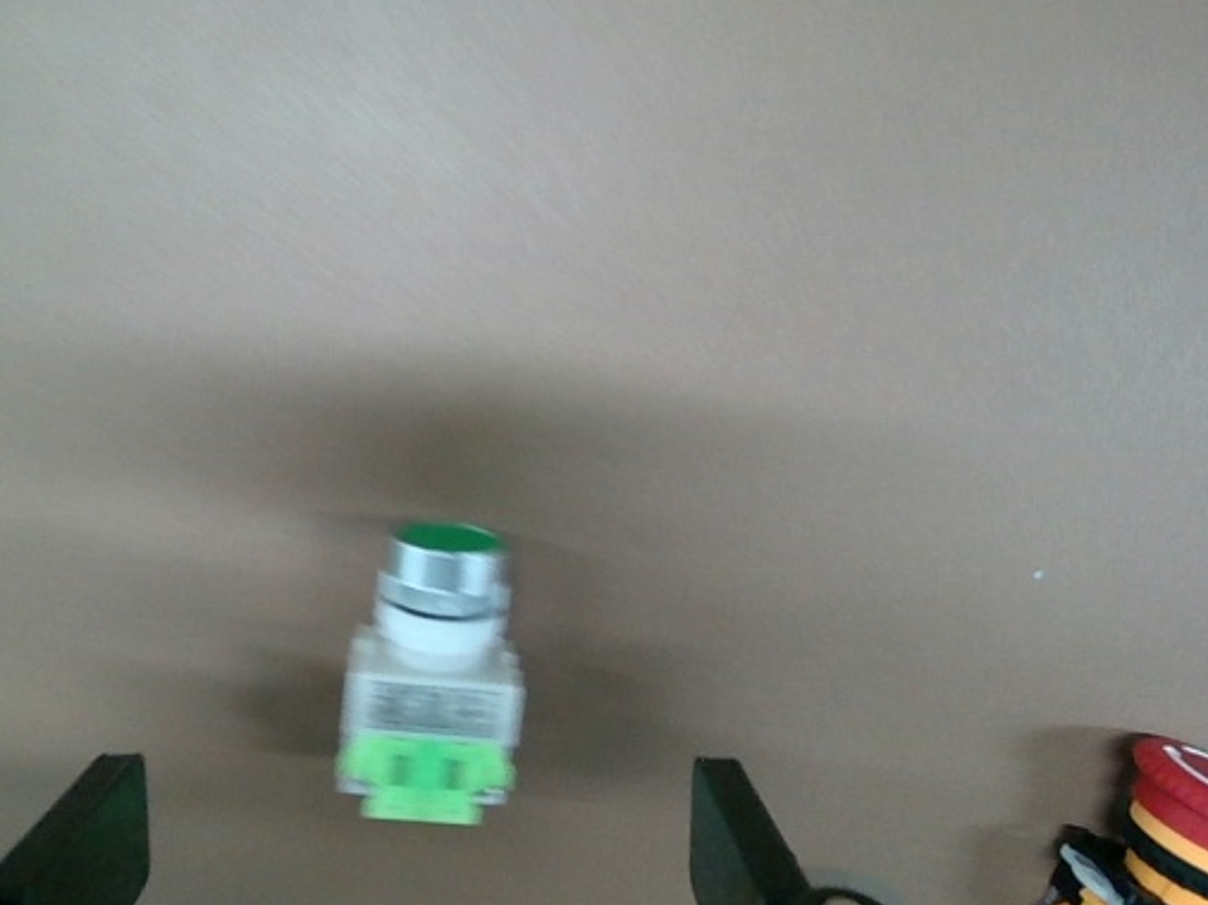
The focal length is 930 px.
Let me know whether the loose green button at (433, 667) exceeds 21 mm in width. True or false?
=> true
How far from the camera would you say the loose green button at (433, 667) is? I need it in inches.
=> 8.4
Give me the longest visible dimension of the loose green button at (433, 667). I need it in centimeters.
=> 6.9
